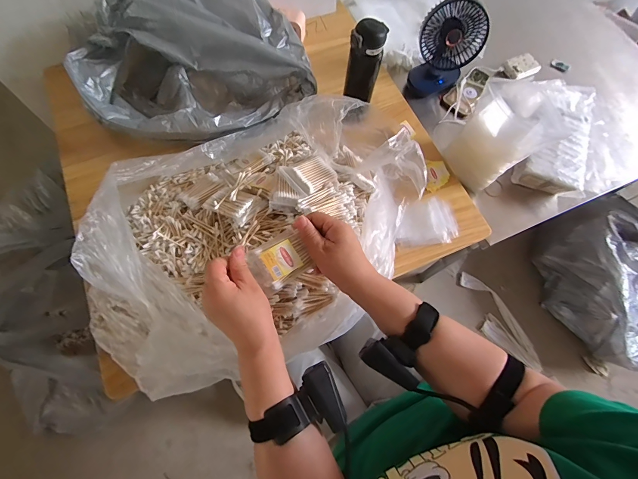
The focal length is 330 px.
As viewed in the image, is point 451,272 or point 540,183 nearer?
point 540,183

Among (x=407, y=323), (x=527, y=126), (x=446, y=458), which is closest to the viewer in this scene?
(x=446, y=458)

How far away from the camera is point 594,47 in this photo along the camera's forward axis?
41.23 inches

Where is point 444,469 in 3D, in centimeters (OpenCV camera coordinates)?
(12.0, 22.0, 31.4)

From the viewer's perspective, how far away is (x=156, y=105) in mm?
707

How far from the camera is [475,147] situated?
2.225 feet

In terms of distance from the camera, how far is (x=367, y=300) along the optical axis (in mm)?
410

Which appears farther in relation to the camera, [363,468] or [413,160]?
[413,160]

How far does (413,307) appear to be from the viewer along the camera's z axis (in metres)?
0.39

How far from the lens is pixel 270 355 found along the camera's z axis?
0.37 m

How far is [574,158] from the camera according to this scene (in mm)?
745

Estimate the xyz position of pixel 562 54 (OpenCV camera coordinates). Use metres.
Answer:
(0.806, -0.612, 1.084)

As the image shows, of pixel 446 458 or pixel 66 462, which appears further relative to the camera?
pixel 66 462

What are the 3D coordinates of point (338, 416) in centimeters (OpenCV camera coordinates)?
(2.1, 19.5, 36.2)

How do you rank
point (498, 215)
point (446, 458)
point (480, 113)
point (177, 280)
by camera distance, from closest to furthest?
point (446, 458) < point (177, 280) < point (480, 113) < point (498, 215)

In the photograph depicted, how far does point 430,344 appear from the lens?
380mm

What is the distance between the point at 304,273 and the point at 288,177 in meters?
0.15

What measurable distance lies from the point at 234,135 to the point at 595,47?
1218 millimetres

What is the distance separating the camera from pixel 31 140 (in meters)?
1.36

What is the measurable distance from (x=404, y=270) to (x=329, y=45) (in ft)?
2.09

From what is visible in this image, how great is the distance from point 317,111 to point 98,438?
1.07m

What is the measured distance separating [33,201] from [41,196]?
0.090ft

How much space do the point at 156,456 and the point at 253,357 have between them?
859 millimetres
